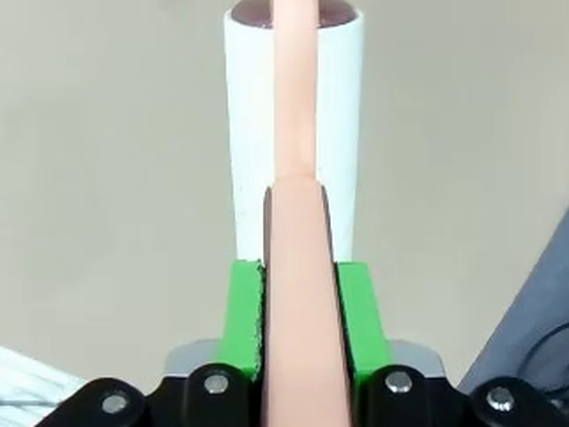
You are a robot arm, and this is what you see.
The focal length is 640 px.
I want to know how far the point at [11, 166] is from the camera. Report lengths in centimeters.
Depth: 40.3 cm.
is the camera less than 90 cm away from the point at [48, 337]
yes
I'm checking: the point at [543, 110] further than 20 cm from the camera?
yes
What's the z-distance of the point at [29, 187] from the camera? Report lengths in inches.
The point at [29, 187] sits about 16.1 in away.
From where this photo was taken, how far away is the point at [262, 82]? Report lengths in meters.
The point at [262, 82] sits about 0.190 m away.
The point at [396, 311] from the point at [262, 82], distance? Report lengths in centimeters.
About 30.0 cm apart.
